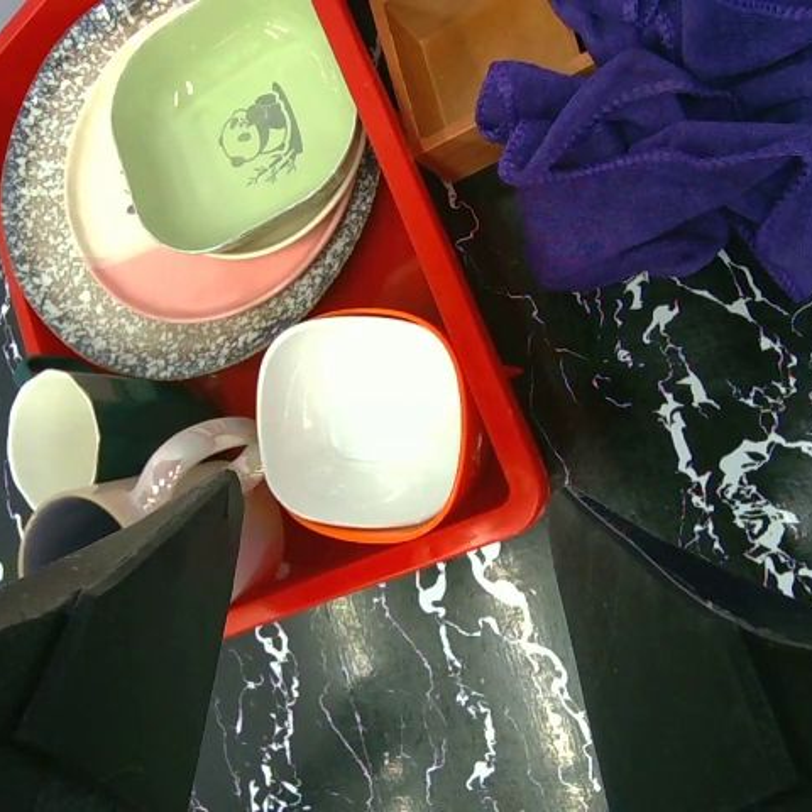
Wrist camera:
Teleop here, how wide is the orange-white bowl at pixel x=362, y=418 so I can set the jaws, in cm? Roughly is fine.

~10 cm.

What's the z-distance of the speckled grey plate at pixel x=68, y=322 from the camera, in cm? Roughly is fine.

~43 cm.

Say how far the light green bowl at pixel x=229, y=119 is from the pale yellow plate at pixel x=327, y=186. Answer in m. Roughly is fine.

~0.10 m.

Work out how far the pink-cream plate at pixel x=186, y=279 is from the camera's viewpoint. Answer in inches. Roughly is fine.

~16 in.

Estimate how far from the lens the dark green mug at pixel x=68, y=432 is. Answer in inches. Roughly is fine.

~14 in.

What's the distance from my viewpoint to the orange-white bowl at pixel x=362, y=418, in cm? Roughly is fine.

~32 cm.

